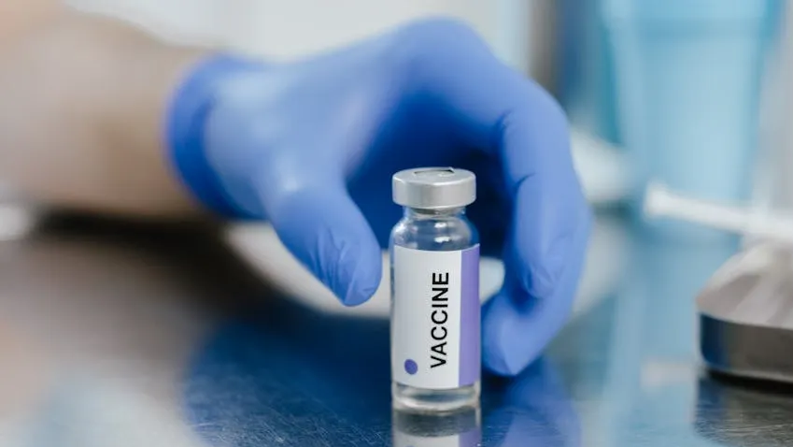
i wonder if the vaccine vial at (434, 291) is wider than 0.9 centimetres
yes
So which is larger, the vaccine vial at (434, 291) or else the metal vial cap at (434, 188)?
the vaccine vial
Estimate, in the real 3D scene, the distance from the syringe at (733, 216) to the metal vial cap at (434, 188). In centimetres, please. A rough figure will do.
15 centimetres
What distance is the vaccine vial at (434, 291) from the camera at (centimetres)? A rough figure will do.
42 centimetres
